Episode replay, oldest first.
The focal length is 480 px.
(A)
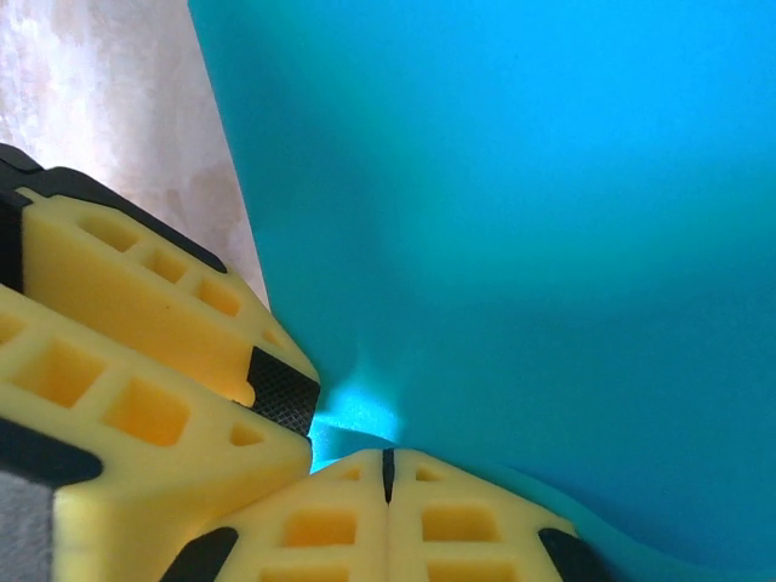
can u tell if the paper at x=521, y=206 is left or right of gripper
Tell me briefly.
right
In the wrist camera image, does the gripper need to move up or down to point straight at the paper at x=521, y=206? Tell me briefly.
Move up in the image.
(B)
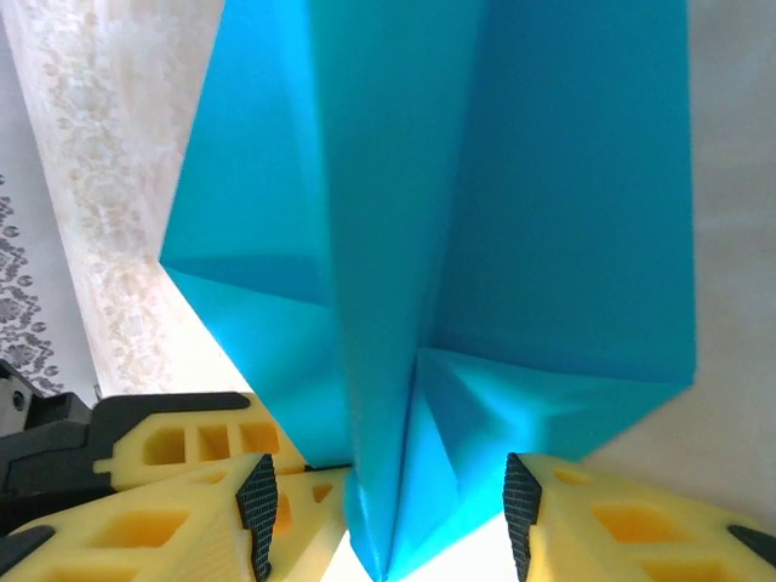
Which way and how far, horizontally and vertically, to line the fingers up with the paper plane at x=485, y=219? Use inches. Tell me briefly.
Jog 0.7 inches to the right and 1.8 inches up.
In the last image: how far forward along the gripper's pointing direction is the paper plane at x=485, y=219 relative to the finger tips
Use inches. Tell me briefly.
Around 1.0 inches to go.
